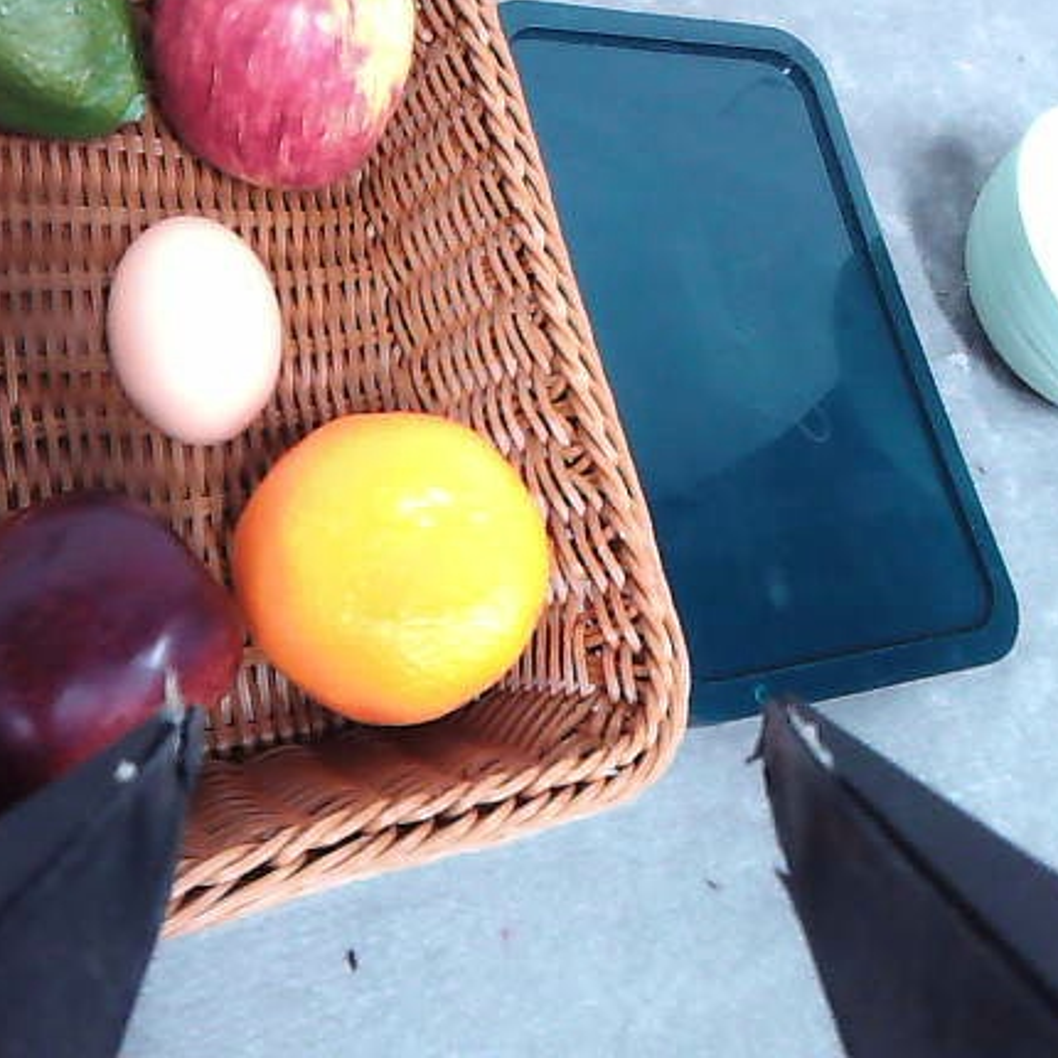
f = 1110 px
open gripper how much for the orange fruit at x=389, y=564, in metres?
0.074 m
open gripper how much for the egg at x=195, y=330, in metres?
0.043 m
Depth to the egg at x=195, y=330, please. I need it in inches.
10.9 in
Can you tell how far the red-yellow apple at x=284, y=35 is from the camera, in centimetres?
28.6 cm
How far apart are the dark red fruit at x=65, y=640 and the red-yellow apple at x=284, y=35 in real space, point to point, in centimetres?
16.2 cm
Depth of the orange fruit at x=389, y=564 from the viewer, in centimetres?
25.3 cm
